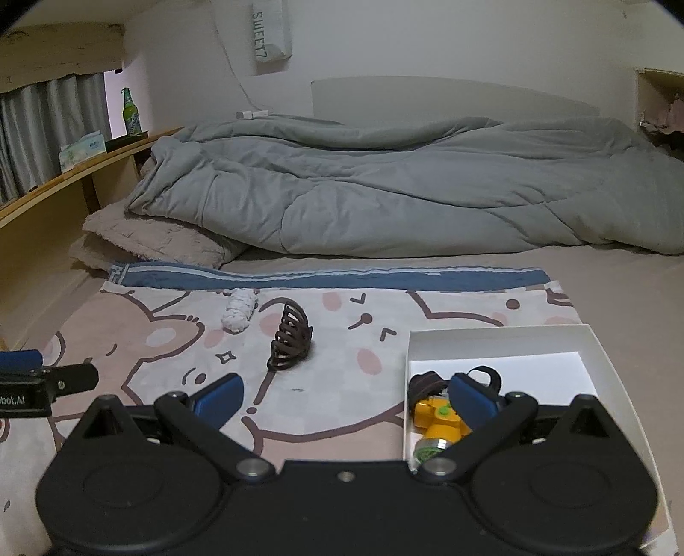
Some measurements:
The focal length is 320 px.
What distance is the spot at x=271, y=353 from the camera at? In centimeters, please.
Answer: Looks like 45.7 cm.
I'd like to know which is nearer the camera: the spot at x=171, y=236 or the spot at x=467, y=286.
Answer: It's the spot at x=467, y=286.
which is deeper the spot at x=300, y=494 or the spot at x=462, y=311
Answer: That would be the spot at x=462, y=311.
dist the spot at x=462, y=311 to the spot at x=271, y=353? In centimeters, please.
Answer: It's about 30.1 cm.
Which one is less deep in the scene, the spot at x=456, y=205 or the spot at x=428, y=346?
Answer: The closer one is the spot at x=428, y=346.
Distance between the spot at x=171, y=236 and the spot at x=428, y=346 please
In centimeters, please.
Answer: Estimated: 59.5 cm.
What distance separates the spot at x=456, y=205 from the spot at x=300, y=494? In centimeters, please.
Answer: 69.7 cm or so.
